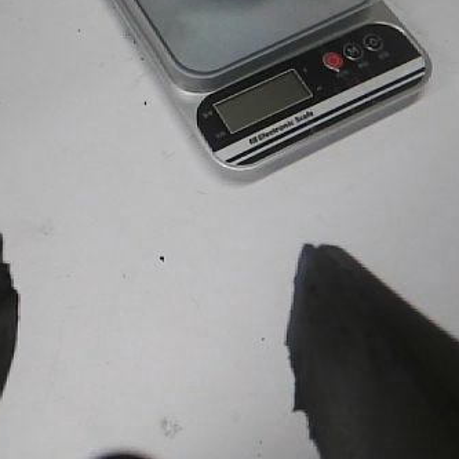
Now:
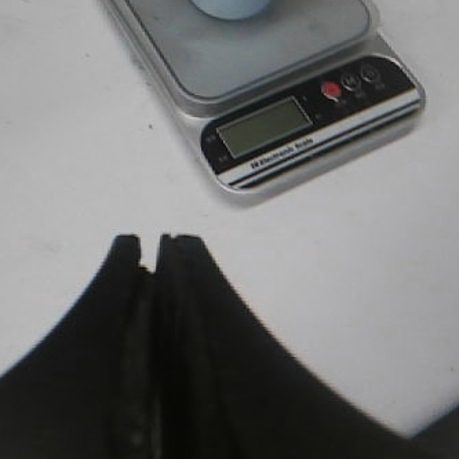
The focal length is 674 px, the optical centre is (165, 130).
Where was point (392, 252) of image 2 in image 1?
[398, 228]
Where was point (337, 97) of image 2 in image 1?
[338, 67]
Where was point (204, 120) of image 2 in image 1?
[200, 95]
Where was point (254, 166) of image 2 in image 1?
[252, 141]
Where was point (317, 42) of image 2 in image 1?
[318, 10]
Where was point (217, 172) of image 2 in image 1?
[214, 149]
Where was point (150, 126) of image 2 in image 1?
[146, 102]
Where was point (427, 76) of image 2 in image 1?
[433, 43]
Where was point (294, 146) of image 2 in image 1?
[294, 120]
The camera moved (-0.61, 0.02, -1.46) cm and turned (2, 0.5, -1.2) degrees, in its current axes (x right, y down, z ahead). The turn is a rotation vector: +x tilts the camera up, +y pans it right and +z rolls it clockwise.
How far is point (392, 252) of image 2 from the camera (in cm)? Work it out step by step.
Match in image 1: (398, 228)
Lens distortion: small
With the camera's turn undone = (398, 228) rotated by (-2, -0.5, 1.2) degrees = (390, 257)
Shift in y = 257 − 252 = 5 px, too small to triangulate
Estimated depth ≈ 38.2 cm
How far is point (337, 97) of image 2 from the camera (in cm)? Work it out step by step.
Match in image 1: (338, 67)
Lens distortion: small
With the camera's turn undone = (338, 67) rotated by (-2, -0.5, 1.2) degrees = (332, 94)
Shift in x = 332 − 337 = -5 px, too small to triangulate
Estimated depth ≈ 40.9 cm
